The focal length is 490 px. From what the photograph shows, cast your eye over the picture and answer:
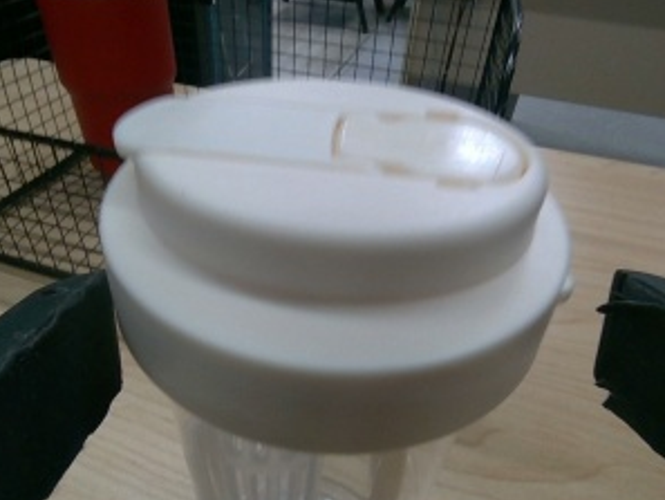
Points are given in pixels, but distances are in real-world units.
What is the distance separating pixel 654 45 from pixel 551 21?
282 millimetres

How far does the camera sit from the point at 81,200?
0.366m

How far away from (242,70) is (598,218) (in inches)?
66.03

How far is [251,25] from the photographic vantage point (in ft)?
5.946

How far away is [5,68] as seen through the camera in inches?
23.31

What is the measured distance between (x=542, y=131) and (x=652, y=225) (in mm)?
1857

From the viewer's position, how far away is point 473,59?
1510 mm

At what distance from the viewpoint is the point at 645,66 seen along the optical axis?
4.599 feet

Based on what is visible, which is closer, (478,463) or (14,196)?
(478,463)

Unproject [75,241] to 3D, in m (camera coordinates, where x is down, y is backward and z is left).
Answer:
(-0.006, -0.328, 0.177)

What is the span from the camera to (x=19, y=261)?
0.987 ft

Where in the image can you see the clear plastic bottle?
(323, 323)

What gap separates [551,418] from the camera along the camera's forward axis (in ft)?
0.817

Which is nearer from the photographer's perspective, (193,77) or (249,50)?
(193,77)

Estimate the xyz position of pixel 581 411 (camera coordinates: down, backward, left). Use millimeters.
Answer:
(83, -254, -128)

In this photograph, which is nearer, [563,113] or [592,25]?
[592,25]

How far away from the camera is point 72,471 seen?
208 mm

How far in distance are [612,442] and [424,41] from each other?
1.475 meters
